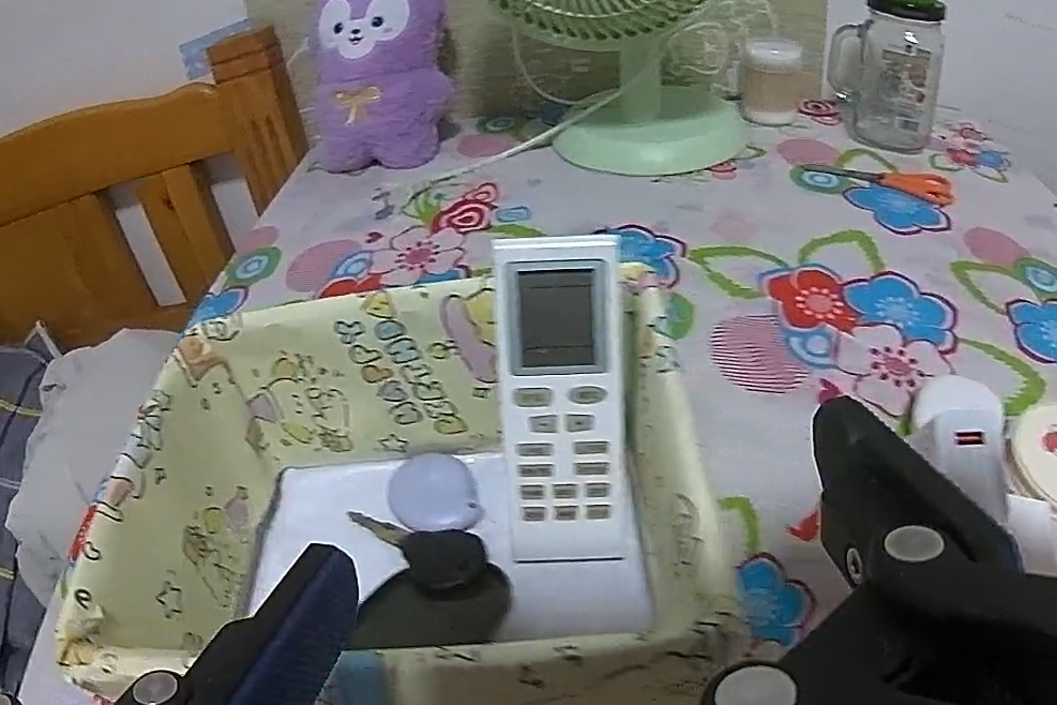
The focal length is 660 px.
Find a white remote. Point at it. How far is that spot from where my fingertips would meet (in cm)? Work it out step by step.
Where the fingertips would meet: at (609, 539), depth ≈ 13.1 cm
White remote: at (559, 288), depth ≈ 22.6 cm
Forward = object depth - fingertip depth = 22.6 - 13.1 = 9.5 cm
Right of the fingertips ≈ -1.7 cm
Down from the fingertips ≈ -6.2 cm
Distance = √(forward² + right² + down²) = √(9.5² + (-1.7)² + (-6.2)²) = 11.5 cm
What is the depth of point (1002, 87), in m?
0.63
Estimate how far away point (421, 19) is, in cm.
50.5
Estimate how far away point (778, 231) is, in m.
0.44
